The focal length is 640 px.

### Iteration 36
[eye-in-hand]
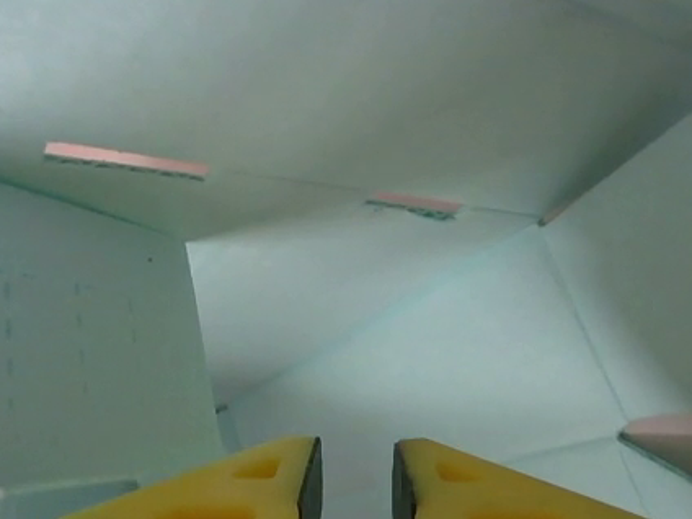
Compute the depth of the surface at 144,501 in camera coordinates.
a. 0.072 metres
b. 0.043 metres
a

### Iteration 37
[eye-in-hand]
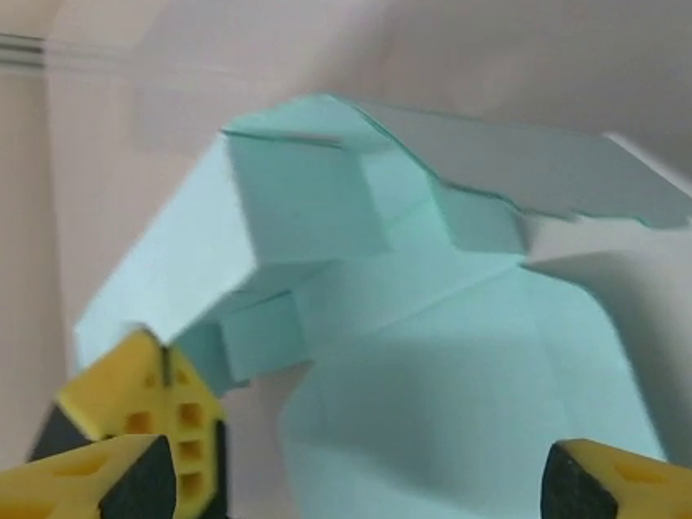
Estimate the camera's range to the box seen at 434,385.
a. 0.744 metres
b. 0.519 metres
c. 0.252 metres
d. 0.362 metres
c
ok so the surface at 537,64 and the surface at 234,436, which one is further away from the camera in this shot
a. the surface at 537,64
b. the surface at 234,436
b
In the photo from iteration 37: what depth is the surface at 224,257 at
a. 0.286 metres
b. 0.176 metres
b
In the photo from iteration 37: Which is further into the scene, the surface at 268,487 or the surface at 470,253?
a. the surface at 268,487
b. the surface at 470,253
a

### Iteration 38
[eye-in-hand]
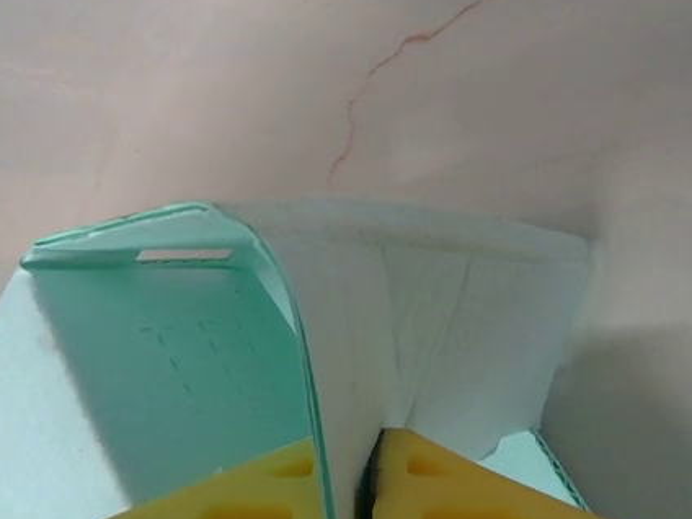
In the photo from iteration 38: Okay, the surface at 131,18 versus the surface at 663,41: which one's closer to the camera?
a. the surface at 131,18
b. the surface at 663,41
b
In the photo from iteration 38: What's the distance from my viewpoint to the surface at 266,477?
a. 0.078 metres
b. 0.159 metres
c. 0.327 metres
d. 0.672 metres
a
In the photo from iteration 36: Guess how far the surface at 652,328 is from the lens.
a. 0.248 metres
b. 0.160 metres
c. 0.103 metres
c
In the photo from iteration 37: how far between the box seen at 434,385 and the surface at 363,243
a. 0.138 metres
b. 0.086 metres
b
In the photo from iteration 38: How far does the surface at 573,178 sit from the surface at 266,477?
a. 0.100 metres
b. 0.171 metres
a
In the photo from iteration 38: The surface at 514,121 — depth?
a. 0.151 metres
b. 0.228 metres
a
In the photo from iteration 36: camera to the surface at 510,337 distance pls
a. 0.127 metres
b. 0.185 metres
a
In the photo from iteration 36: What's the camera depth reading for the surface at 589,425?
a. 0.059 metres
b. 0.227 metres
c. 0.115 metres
c
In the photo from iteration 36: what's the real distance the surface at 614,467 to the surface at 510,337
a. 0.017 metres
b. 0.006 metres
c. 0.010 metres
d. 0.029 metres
d
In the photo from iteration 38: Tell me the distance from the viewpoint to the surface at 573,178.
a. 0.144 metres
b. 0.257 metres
a
